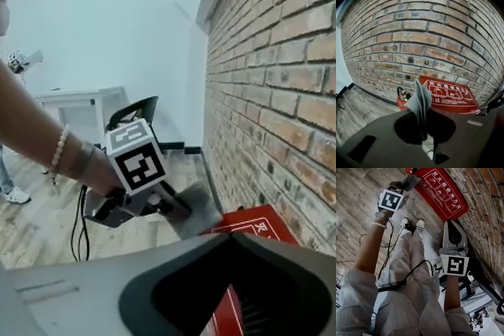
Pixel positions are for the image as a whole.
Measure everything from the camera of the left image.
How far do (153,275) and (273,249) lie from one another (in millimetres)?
58

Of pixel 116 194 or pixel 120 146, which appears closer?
pixel 120 146

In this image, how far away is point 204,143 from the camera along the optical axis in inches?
68.26

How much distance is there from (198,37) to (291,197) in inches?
70.99

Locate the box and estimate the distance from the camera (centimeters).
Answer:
[244, 227], 34.2 centimeters

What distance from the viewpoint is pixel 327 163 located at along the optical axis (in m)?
0.205

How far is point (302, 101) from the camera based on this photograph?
0.840 feet

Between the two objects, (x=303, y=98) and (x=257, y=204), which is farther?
(x=257, y=204)

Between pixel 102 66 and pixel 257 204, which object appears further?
pixel 102 66

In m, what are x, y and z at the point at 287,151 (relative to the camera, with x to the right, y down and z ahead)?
(0.263, -0.035, 0.325)

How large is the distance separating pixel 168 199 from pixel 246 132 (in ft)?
1.440

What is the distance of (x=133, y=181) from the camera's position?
250 millimetres

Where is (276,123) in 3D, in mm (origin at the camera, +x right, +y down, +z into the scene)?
(262, -111, 364)

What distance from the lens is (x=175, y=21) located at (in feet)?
4.824

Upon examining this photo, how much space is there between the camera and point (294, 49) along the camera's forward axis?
253 mm

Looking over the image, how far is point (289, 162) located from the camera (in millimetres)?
322

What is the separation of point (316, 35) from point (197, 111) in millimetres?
1651

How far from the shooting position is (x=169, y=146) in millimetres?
2105
